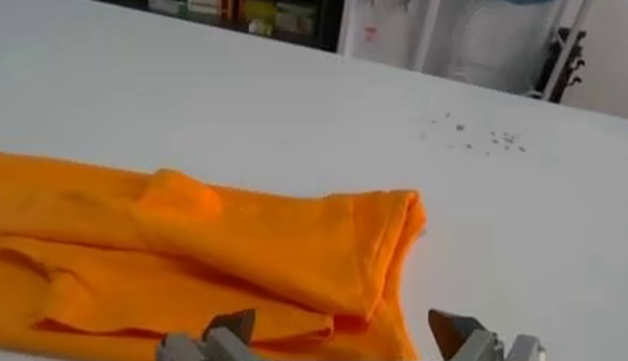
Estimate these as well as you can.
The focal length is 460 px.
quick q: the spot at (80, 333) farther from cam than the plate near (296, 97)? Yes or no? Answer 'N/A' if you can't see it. N/A
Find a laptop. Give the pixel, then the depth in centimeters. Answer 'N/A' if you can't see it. N/A
Give a pixel on the fabric, and its distance along the optical axis in centimeters. Answer 'N/A' if you can't see it. (358, 251), 30.9 cm
